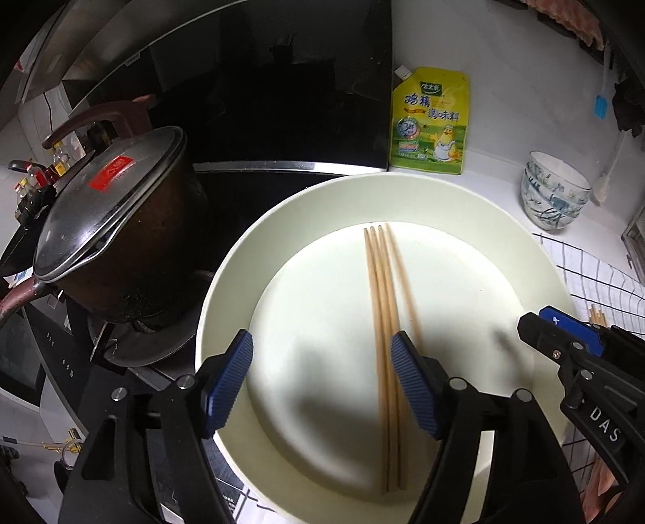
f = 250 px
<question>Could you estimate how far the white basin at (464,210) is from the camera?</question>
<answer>Approximately 21.4 centimetres</answer>
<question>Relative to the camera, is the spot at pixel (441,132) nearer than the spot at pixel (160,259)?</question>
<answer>No</answer>
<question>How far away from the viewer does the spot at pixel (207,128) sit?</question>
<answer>Approximately 35.5 centimetres</answer>
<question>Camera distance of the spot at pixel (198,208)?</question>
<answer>Approximately 19.6 centimetres</answer>
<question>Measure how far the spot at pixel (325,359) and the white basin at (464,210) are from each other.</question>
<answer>Approximately 19.4 centimetres</answer>
